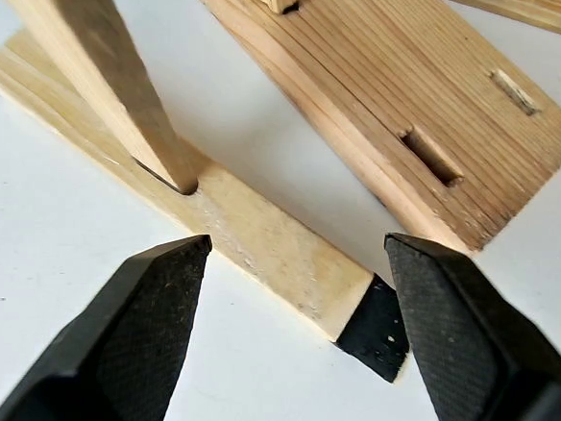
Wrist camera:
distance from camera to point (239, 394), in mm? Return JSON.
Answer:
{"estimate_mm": 124}
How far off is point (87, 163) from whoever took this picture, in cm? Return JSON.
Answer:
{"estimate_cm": 16.1}
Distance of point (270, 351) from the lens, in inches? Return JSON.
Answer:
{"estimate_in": 5.2}
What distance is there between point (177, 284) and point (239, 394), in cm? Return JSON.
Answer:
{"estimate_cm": 7.6}
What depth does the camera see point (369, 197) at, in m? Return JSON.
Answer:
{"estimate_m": 0.166}
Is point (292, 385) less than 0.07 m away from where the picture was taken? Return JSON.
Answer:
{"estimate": false}
